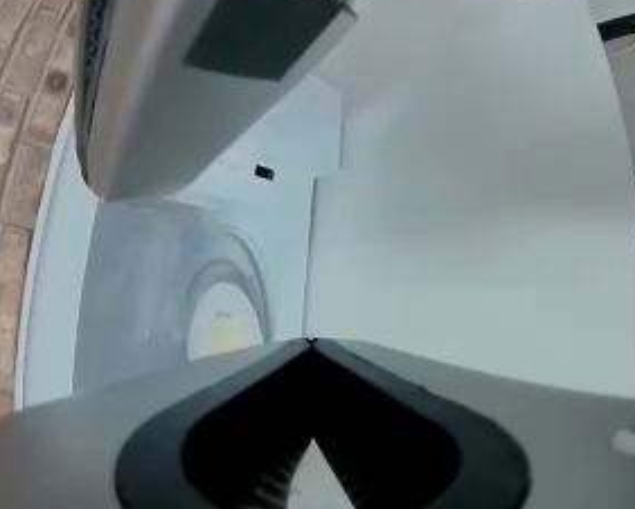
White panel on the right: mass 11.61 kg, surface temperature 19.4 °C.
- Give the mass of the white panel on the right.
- 11.61 kg
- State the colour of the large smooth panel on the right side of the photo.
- The large panel is a pale bluish white.
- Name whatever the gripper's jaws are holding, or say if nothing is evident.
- Nothing evident.
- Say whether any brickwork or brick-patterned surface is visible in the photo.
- Yes, at the left edge.
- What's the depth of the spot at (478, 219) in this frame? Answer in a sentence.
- The distance from the camera to the spot at (478, 219) comes out to 24.4 centimeters.
